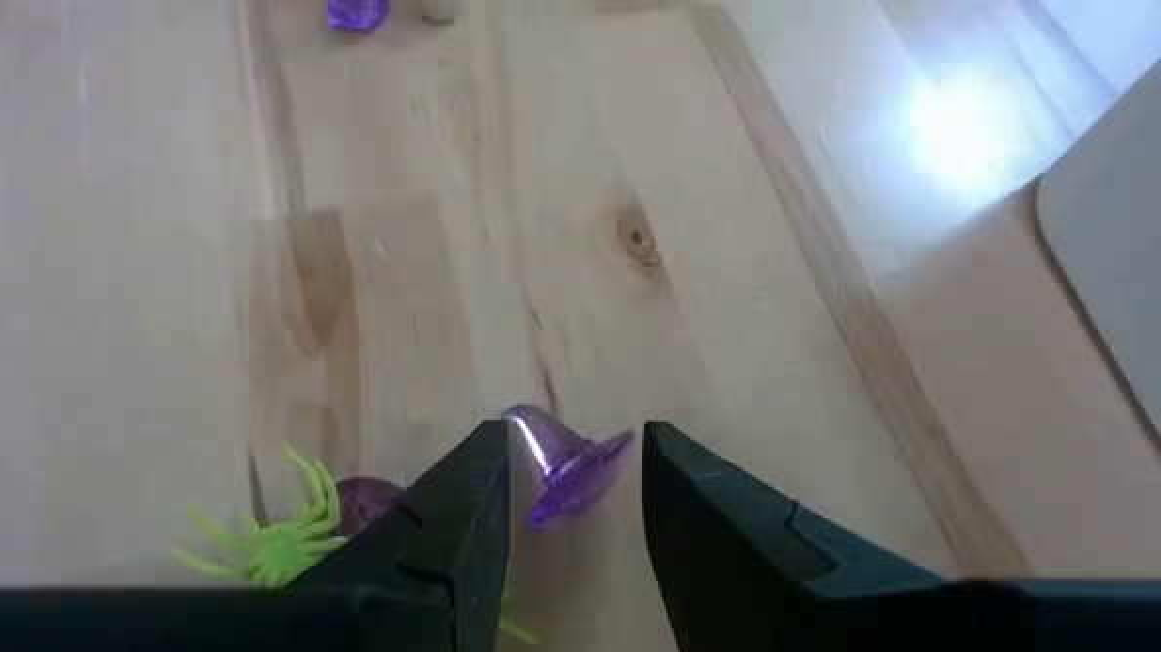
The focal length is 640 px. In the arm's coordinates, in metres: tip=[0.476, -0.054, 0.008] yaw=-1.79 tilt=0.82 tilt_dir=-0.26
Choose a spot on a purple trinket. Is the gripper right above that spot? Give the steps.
Purple trinket: at (572, 472)
Spot straight below the gripper: (586, 470)
Error right in the image ~ -0.003 m
Error up in the image ~ -0.001 m
Image right, in the arm's axes = (cos(yaw), sin(yaw)) = (cos(-1.79), sin(-1.79)) = (-0.217, -0.976)
Image up, in the arm's axes = (-sin(yaw), cos(yaw)) = (0.976, -0.217)
Move = error right * image right + error up * image up = -0.003 * (-0.217, -0.976) + (-0.001) * (0.976, -0.217) = (0.000, 0.003) m
Goal = tip + move = (0.476, -0.054) + (0.000, 0.003) = (0.476, -0.051) m
Distance to move = sqrt(0.000**2 + 0.003**2) = 0.003 m
Lined up (within 0.02 m)? 0.003 < 0.02, so yes
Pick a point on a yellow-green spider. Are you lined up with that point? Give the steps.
Yellow-green spider: at (277, 535)
Spot straight below the gripper: (586, 470)
Error right in the image ~ -0.052 m
Error up in the image ~ -0.013 m
Image right, in the arm's axes = (cos(yaw), sin(yaw)) = (cos(-1.79), sin(-1.79)) = (-0.217, -0.976)
Image up, in the arm's axes = (-sin(yaw), cos(yaw)) = (0.976, -0.217)
Move = error right * image right + error up * image up = -0.052 * (-0.217, -0.976) + (-0.013) * (0.976, -0.217) = (-0.001, 0.054) m
Goal = tip + move = (0.476, -0.054) + (-0.001, 0.054) = (0.475, 0.000) m
Distance to move = sqrt((-0.001)**2 + 0.054**2) = 0.054 m
Lined up (within 0.02 m)? 0.054 >= 0.02, so no
